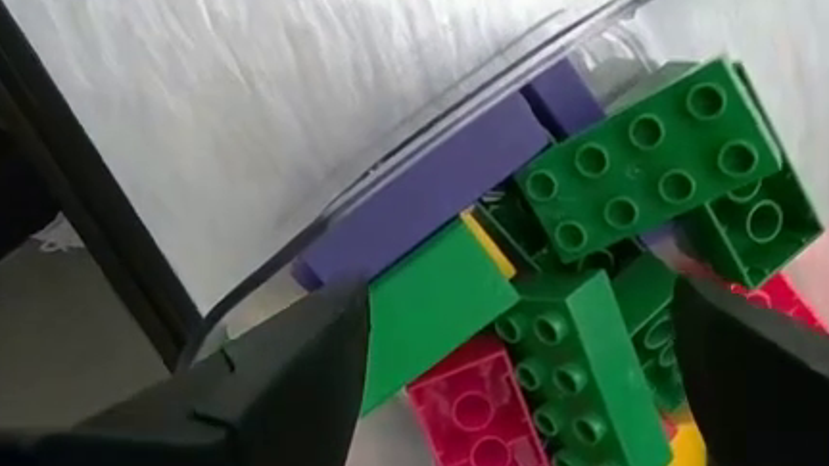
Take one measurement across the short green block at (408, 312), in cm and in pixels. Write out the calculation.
True size ≈ 2.9 cm
Opposite edges: (382, 276), (442, 358)
Size in pixels = √((442 − 382)² + (358 − 276)²) = 102 px
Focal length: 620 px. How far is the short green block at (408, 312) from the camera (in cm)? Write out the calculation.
Depth = focal length × true size / size in pixels = 620 × 2.9 / 102 = 17.6 cm
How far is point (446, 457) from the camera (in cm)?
19.4
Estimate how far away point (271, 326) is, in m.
0.080
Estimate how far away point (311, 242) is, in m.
0.184
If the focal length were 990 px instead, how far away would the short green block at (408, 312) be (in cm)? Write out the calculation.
Depth = focal length × true size / size in pixels = 990 × 2.9 / 102 = 28.1 cm
